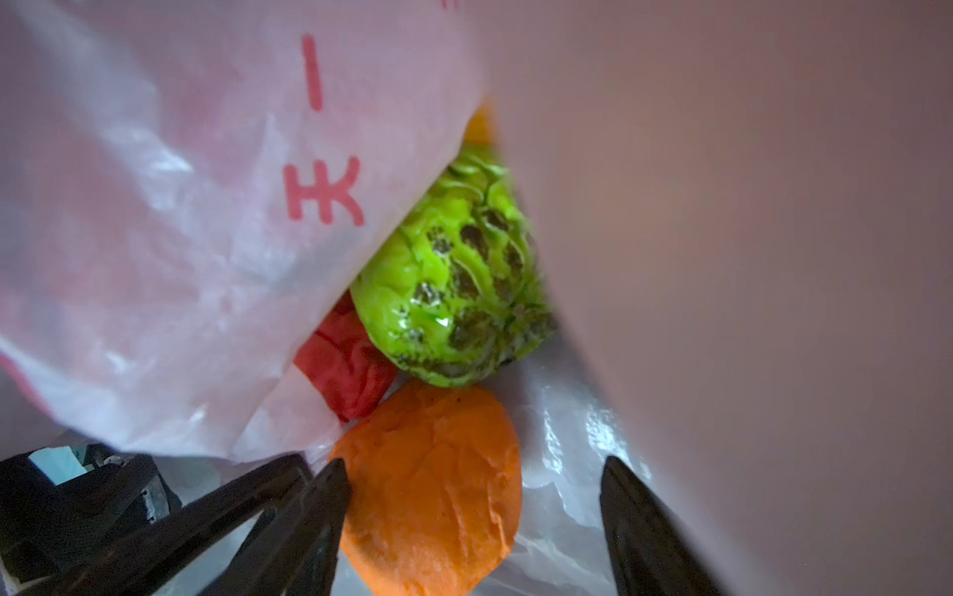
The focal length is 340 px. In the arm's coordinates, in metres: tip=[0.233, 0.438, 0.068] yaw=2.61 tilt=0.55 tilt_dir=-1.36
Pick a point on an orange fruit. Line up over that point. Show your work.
Orange fruit: at (438, 516)
Spot straight below the gripper: (483, 455)
Offset right in the picture ~ -0.009 m
Offset up in the picture ~ -0.012 m
Picture right, in the arm's axes = (cos(yaw), sin(yaw)) = (cos(2.61), sin(2.61)) = (-0.862, 0.507)
Picture up, in the arm's axes = (-sin(yaw), cos(yaw)) = (-0.507, -0.862)
Move = offset right * picture right + offset up * picture up = -0.009 * (-0.862, 0.507) + (-0.012) * (-0.507, -0.862) = (0.014, 0.006) m
New position = tip + move = (0.233, 0.438) + (0.014, 0.006) = (0.247, 0.444) m
Distance to move = sqrt(0.014**2 + 0.006**2) = 0.015 m
Lined up already (within 0.02 m)? 0.015 < 0.02, so yes
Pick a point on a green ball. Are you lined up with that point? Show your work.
Green ball: at (454, 288)
Spot straight below the gripper: (483, 455)
Offset right in the picture ~ 0.001 m
Offset up in the picture ~ 0.052 m
Picture right, in the arm's axes = (cos(yaw), sin(yaw)) = (cos(2.61), sin(2.61)) = (-0.862, 0.507)
Picture up, in the arm's axes = (-sin(yaw), cos(yaw)) = (-0.507, -0.862)
Move = offset right * picture right + offset up * picture up = 0.001 * (-0.862, 0.507) + 0.052 * (-0.507, -0.862) = (-0.027, -0.044) m
New position = tip + move = (0.233, 0.438) + (-0.027, -0.044) = (0.206, 0.394) m
Distance to move = sqrt((-0.027)**2 + (-0.044)**2) = 0.052 m
Lined up (within 0.02 m)? 0.052 >= 0.02, so no
